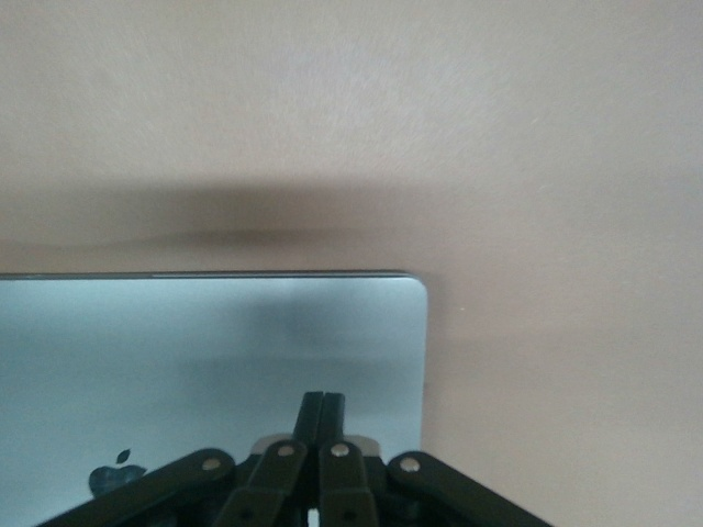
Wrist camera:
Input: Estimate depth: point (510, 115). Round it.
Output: 0.19 m.
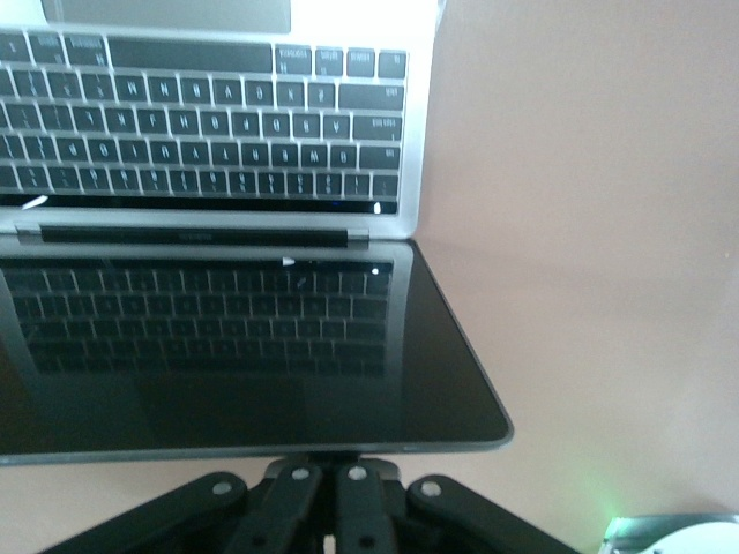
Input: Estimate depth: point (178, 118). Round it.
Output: 0.27 m.
